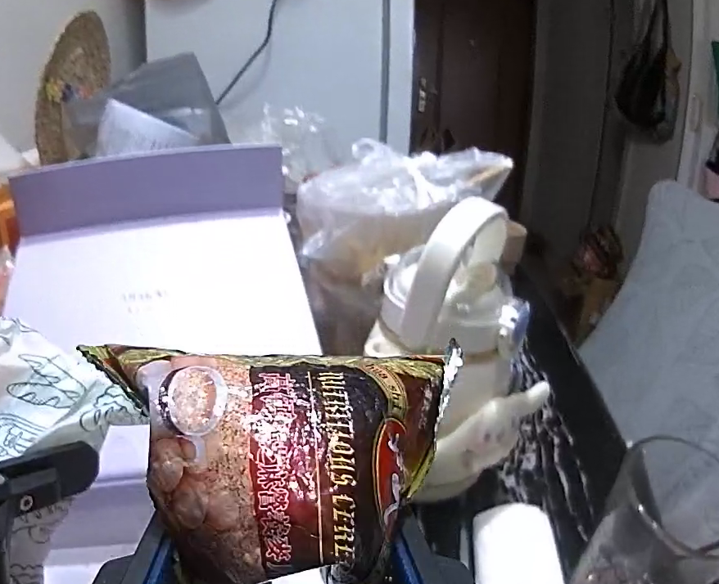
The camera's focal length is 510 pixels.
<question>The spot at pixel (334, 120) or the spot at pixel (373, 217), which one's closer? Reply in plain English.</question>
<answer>Measured from the camera, the closer of the spot at pixel (373, 217) and the spot at pixel (334, 120) is the spot at pixel (373, 217).</answer>
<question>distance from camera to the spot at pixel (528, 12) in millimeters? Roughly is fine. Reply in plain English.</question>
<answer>The depth at the spot at pixel (528, 12) is 3151mm.</answer>
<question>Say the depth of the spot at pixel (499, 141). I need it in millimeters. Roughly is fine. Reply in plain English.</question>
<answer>The distance between the lens and the spot at pixel (499, 141) is 3565mm.</answer>
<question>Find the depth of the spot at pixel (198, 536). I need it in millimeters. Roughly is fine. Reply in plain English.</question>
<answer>As far as I can tell, the spot at pixel (198, 536) is 82mm from the camera.</answer>
